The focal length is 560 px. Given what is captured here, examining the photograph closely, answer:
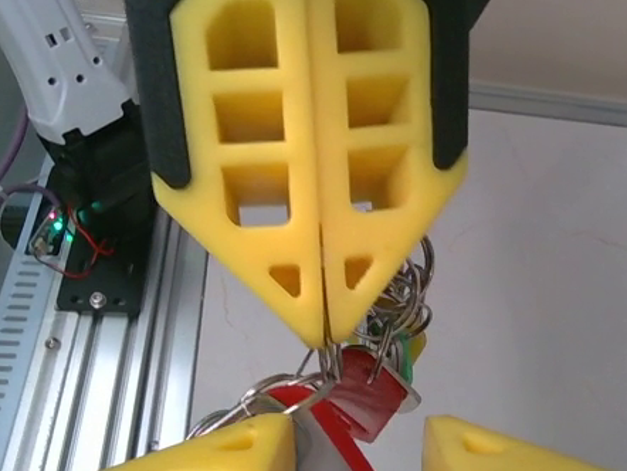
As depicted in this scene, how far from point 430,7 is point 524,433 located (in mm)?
490

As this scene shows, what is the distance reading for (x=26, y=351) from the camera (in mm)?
478

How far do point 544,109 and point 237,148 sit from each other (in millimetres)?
761

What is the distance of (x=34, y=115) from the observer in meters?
0.412

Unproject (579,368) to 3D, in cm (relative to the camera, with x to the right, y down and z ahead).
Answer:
(26.3, 13.1, 53.0)

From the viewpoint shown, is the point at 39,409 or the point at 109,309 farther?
the point at 109,309

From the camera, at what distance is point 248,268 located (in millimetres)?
89

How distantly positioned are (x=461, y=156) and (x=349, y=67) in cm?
2.3

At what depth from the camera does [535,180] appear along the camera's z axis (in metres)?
0.655

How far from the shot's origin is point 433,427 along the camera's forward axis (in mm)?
84

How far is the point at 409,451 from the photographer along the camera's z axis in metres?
0.469

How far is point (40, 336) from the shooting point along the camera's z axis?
48.6cm

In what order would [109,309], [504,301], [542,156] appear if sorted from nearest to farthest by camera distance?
[109,309]
[504,301]
[542,156]

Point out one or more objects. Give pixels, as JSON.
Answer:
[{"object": "keyring", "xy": [410, 275]}]

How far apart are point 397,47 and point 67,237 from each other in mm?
504

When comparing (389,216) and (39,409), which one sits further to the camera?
(39,409)

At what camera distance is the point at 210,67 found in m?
0.084

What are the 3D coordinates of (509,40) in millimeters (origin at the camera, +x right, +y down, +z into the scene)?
(268, -266, 742)
